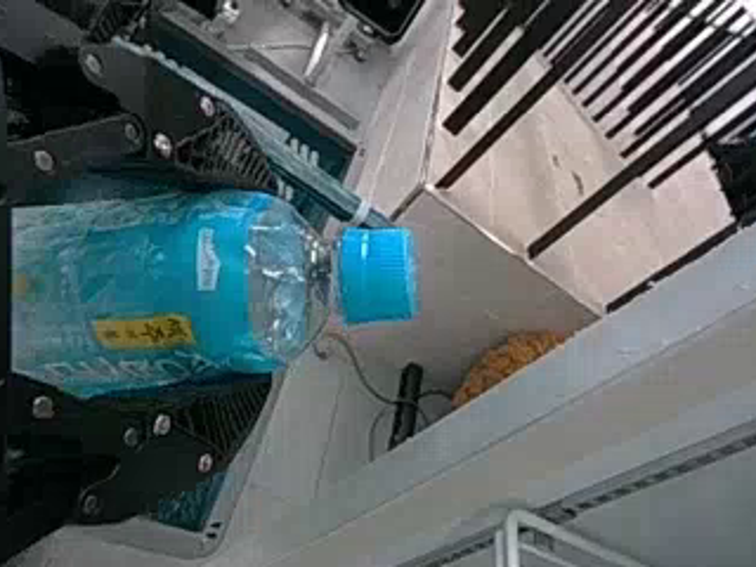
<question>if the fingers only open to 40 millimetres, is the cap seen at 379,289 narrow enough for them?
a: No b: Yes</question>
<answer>b</answer>
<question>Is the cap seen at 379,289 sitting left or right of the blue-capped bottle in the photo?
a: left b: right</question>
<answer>b</answer>
